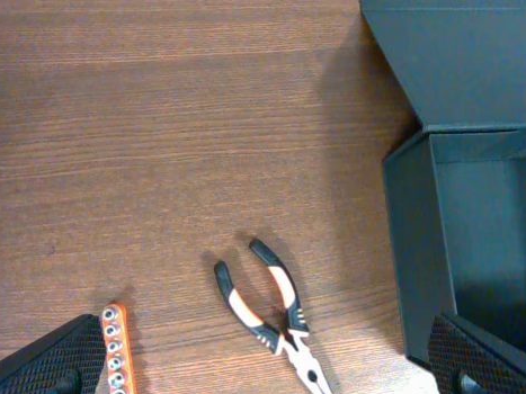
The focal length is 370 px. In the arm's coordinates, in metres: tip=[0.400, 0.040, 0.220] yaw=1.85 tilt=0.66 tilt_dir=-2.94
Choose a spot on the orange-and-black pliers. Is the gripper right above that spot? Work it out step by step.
Orange-and-black pliers: pixel (279, 342)
Going straight down, the gripper lands at: (250, 294)
Gap right in the image ≈ 0.023 m
Gap up in the image ≈ -0.038 m
Image right, in the arm's axes = (cos(yaw), sin(yaw)) = (cos(1.85), sin(1.85)) = (-0.276, 0.961)
Image up, in the arm's axes = (-sin(yaw), cos(yaw)) = (-0.961, -0.276)
Move = gap right × image right + gap up × image up = 0.023 × (-0.276, 0.961) + (-0.038) × (-0.961, -0.276) = (0.030, 0.033) m
Target = tip + move = (0.400, 0.040) + (0.030, 0.033) = (0.430, 0.073) m
Distance to move = √(0.030² + 0.033²) = 0.045 m
Lined up (within 0.02 m)? 0.045 ≥ 0.02, so no
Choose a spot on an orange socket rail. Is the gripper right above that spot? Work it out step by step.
Orange socket rail: pixel (114, 321)
Going straight down, the gripper lands at: (250, 294)
Gap right in the image ≈ -0.111 m
Gap up in the image ≈ -0.022 m
Image right, in the arm's axes = (cos(yaw), sin(yaw)) = (cos(1.85), sin(1.85)) = (-0.276, 0.961)
Image up, in the arm's axes = (-sin(yaw), cos(yaw)) = (-0.961, -0.276)
Move = gap right × image right + gap up × image up = -0.111 × (-0.276, 0.961) + (-0.022) × (-0.961, -0.276) = (0.052, -0.101) m
Target = tip + move = (0.400, 0.040) + (0.052, -0.101) = (0.452, -0.061) m
Distance to move = √(0.052² + (-0.101)²) = 0.114 m
Lined up (within 0.02 m)? 0.114 ≥ 0.02, so no
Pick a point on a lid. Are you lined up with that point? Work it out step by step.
Lid: pixel (497, 73)
Going straight down, the gripper lands at: (250, 294)
Gap right in the image ≈ 0.211 m
Gap up in the image ≈ 0.192 m
Image right, in the arm's axes = (cos(yaw), sin(yaw)) = (cos(1.85), sin(1.85)) = (-0.276, 0.961)
Image up, in the arm's axes = (-sin(yaw), cos(yaw)) = (-0.961, -0.276)
Move = gap right × image right + gap up × image up = 0.211 × (-0.276, 0.961) + 0.192 × (-0.961, -0.276) = (-0.243, 0.150) m
Target = tip + move = (0.400, 0.040) + (-0.243, 0.150) = (0.157, 0.190) m
Distance to move = √((-0.243)² + 0.150²) = 0.286 m
Lined up (within 0.02 m)? 0.286 ≥ 0.02, so no
